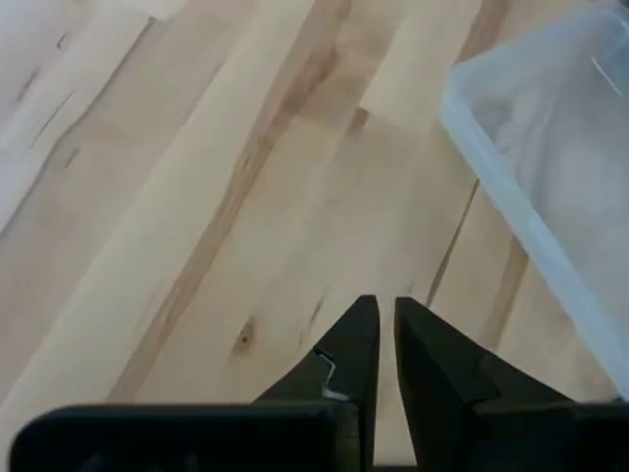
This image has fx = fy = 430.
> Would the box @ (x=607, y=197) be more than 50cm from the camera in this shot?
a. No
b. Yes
a
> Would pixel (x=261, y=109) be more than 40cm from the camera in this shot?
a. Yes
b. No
b
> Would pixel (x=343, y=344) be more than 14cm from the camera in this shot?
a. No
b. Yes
a
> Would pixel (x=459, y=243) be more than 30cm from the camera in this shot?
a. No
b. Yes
a
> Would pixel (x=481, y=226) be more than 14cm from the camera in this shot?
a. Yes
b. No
a
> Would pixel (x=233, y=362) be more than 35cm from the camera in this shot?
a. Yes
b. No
b
